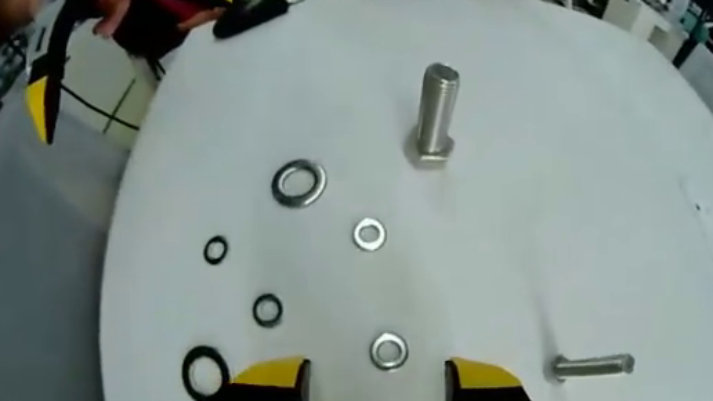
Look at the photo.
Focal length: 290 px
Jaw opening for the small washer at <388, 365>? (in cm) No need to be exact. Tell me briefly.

The small washer at <388, 365>: about 2 centimeters.

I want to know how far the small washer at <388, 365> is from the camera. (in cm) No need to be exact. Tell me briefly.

Estimated at 13 centimeters.

